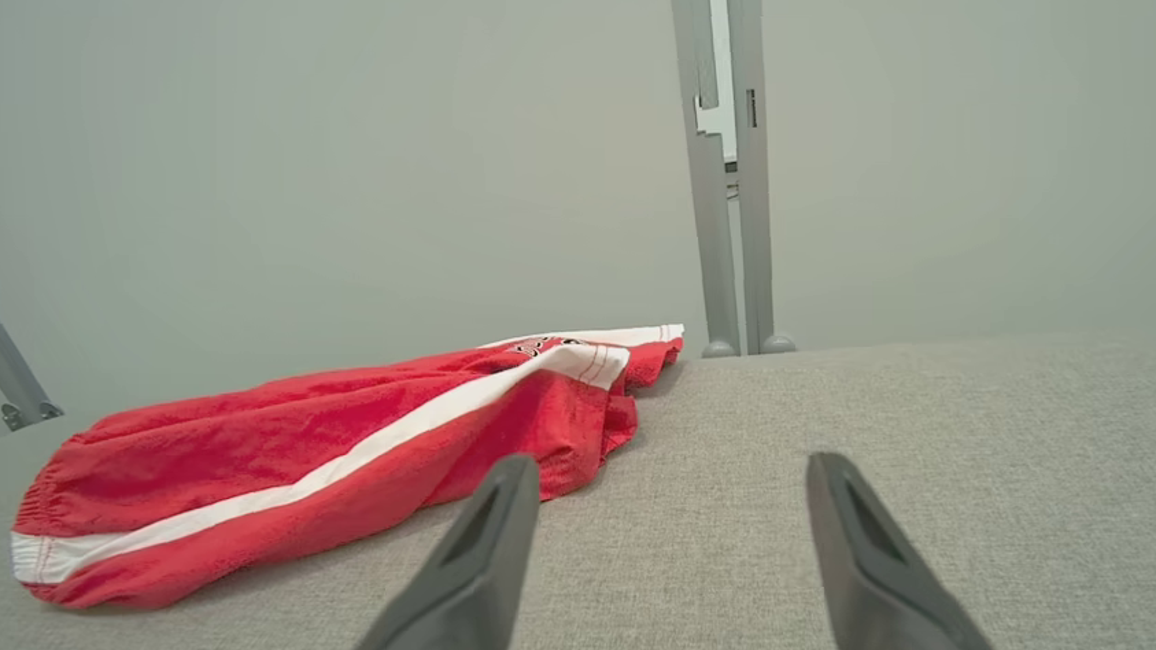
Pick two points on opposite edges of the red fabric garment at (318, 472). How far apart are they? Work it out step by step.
True size ≈ 30.3 cm
Endpoints: (13, 536), (634, 407)
Apparent size = √((634 − 13)² + (536 − 407)²) = 634 px
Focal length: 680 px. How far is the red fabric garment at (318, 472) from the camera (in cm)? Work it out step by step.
Depth = focal length × true size ÷ apparent size = 680 × 30.3 ÷ 634 = 32.5 cm
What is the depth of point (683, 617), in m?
0.260
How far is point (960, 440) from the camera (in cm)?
33.7
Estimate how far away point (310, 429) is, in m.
0.359
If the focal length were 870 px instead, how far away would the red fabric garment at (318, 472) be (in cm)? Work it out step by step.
Depth = focal length × true size ÷ apparent size = 870 × 30.3 ÷ 634 = 41.6 cm
